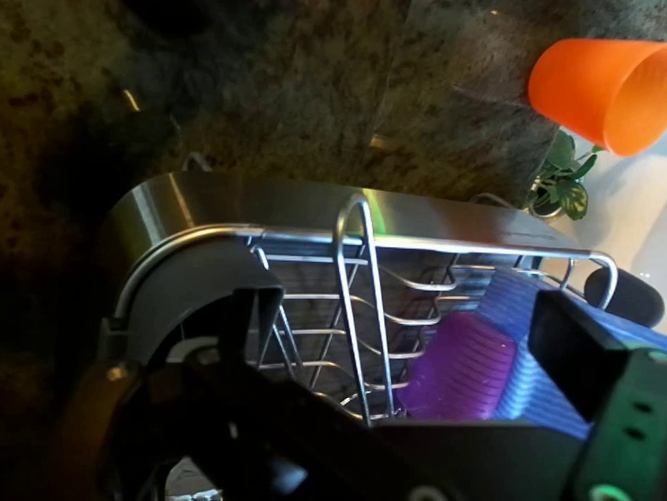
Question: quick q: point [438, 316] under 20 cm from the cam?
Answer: No

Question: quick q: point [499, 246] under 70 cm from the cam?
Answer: Yes

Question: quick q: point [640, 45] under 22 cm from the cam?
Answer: No

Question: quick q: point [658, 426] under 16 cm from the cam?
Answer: Yes

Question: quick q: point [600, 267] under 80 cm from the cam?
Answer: Yes

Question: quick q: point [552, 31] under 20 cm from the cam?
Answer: No

